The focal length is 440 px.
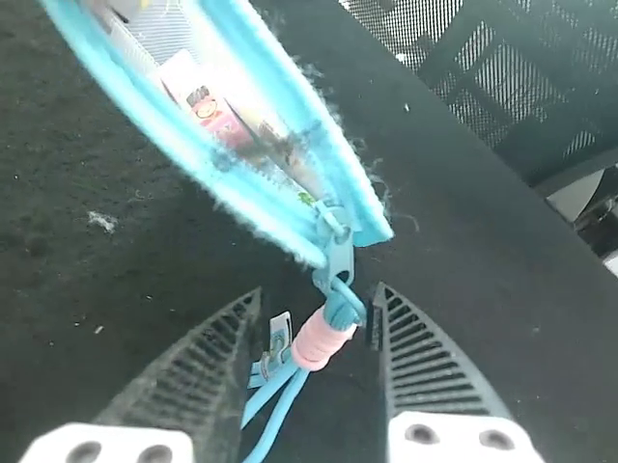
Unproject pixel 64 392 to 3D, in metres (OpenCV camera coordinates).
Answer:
(-0.105, 0.073, 0.193)

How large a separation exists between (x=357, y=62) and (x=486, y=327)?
266 mm

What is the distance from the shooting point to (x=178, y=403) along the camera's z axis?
8.7 cm

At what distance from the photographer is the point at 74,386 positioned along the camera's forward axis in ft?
0.641

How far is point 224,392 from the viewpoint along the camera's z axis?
3.64 inches

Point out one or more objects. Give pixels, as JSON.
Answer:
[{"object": "mesh chair", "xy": [483, 68]}]

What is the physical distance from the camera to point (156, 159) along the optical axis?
27.5 centimetres

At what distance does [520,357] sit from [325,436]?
0.157m

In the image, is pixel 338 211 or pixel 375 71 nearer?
pixel 338 211

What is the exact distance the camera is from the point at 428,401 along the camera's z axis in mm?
86

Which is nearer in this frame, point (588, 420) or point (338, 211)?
point (338, 211)

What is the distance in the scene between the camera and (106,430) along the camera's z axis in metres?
0.076

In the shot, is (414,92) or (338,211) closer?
(338,211)

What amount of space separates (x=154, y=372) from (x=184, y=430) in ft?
0.053

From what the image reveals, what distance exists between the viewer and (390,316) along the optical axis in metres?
0.113

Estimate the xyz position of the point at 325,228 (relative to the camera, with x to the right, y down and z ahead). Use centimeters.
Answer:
(0.7, 0.1, 12.8)

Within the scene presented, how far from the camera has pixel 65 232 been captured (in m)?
0.230

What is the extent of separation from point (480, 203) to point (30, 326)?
0.332 meters
